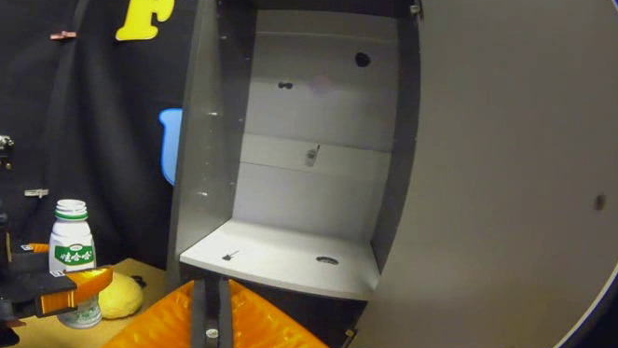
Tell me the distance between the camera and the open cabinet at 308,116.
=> In this image, the depth of the open cabinet at 308,116 is roughly 693 millimeters.
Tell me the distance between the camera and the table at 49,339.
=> In this image, the depth of the table at 49,339 is roughly 414 millimeters.
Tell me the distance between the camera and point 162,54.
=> In this image, the depth of point 162,54 is roughly 879 millimeters.
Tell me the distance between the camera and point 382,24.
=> In this image, the depth of point 382,24 is roughly 689 millimeters.
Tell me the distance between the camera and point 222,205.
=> In this image, the depth of point 222,205 is roughly 618 millimeters.
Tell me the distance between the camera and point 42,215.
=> In this image, the depth of point 42,215 is roughly 777 millimeters.
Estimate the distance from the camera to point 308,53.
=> Point 308,53 is at a depth of 691 millimeters.
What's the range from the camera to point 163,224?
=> The range from the camera to point 163,224 is 897 millimeters.
